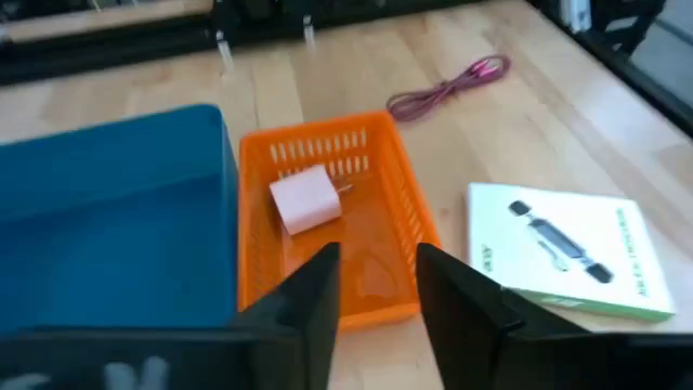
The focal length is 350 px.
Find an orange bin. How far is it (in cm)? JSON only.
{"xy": [352, 144], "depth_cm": 27.8}
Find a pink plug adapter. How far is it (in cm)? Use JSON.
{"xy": [304, 194], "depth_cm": 25.8}
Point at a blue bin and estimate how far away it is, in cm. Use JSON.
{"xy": [119, 194], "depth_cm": 30.4}
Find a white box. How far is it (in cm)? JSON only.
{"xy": [561, 245], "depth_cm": 23.4}
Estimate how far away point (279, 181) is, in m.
0.265
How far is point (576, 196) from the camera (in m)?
0.256
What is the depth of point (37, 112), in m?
0.390
